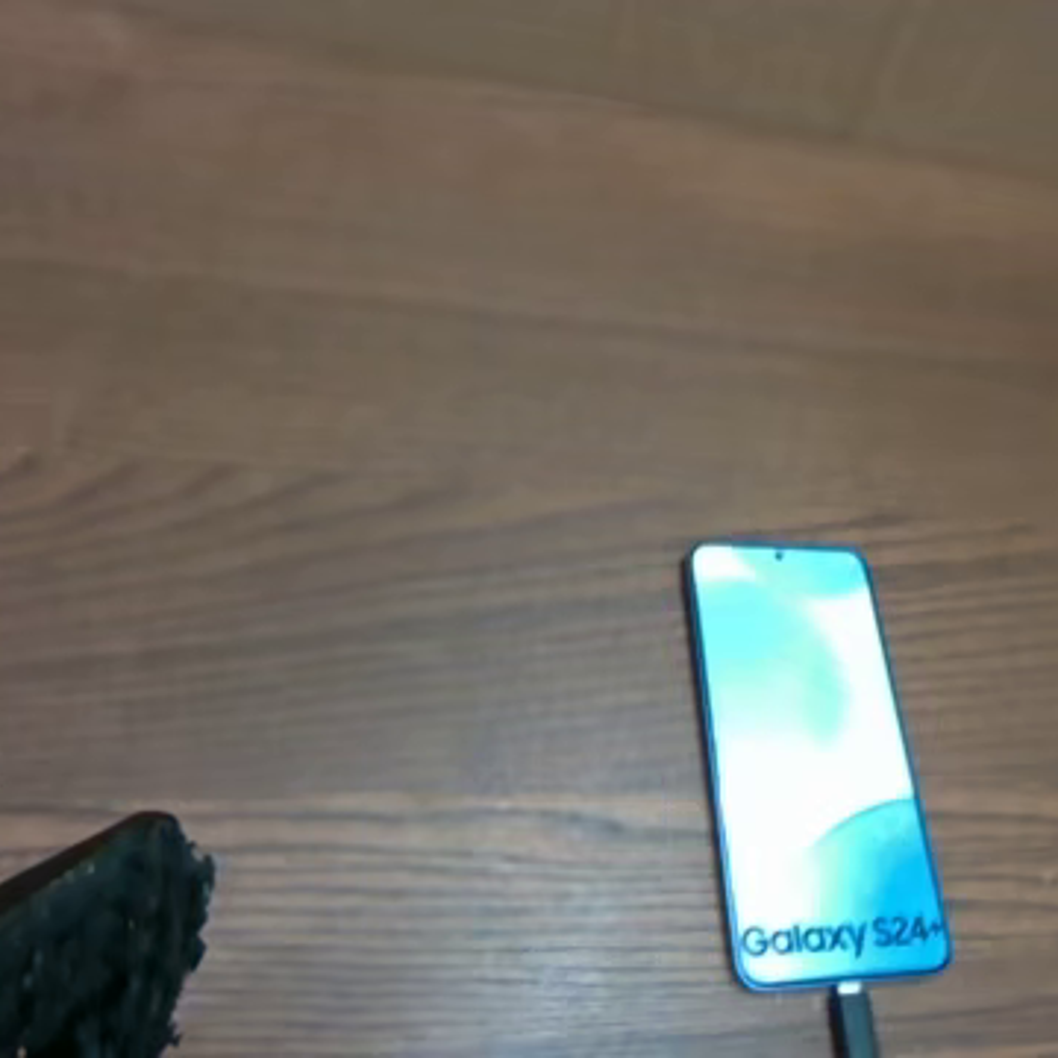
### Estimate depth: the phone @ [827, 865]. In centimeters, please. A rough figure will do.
That's 31 cm.

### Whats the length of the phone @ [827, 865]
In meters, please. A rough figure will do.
Best guess, 0.16 m.

